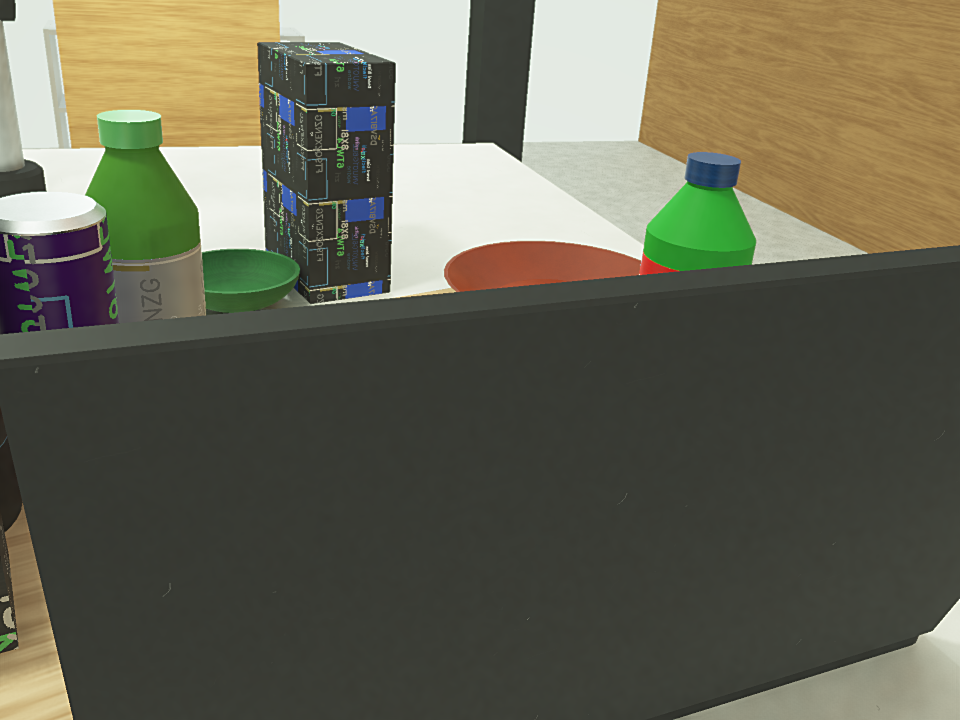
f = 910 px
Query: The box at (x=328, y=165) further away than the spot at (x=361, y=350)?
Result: yes
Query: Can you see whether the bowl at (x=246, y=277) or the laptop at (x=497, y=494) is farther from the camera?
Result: the bowl
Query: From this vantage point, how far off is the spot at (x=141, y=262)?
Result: approximately 45.9 cm
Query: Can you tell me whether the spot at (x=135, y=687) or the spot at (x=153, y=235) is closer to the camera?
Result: the spot at (x=135, y=687)
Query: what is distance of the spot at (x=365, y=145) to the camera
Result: approximately 63.7 cm
